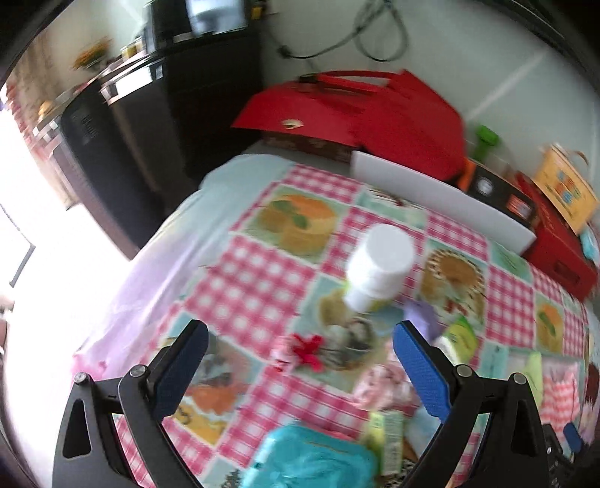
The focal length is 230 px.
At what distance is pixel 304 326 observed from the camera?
0.802ft

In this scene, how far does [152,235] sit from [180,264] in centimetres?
38.5

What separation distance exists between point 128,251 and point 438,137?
921 mm

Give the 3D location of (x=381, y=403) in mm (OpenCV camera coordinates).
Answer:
(76, 134, 171)

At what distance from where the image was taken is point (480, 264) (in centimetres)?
27.1

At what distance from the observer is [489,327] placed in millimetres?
221

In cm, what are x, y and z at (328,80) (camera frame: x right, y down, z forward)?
(6.0, -35.9, 36.1)

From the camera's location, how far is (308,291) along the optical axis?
10.53 inches

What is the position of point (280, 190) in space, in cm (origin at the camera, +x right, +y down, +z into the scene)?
(-3.0, -10.9, 35.8)

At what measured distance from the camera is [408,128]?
0.301 m

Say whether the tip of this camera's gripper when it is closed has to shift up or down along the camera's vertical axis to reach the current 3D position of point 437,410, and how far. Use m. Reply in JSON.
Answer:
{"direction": "down", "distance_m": 0.020}

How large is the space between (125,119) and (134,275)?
0.559 m

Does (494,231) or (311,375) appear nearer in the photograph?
(311,375)

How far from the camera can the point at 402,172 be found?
357 mm

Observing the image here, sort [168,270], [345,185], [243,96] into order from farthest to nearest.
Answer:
1. [243,96]
2. [345,185]
3. [168,270]

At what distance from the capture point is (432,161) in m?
0.317

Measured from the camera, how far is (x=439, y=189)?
0.337 metres

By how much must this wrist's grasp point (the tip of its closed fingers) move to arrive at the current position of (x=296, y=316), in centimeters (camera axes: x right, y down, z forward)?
(-0.3, 3.0, 12.0)

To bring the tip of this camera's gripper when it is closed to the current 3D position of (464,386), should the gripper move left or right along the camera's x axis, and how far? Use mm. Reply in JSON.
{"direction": "right", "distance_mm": 57}

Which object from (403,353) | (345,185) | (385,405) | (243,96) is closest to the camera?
(403,353)

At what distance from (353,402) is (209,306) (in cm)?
18.9

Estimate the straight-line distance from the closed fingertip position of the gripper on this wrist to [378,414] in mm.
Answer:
122

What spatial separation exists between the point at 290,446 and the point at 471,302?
0.281 m

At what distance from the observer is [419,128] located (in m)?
0.295

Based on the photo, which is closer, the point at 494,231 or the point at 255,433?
the point at 255,433

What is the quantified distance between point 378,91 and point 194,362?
44.5cm

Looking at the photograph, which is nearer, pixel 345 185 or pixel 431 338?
pixel 431 338
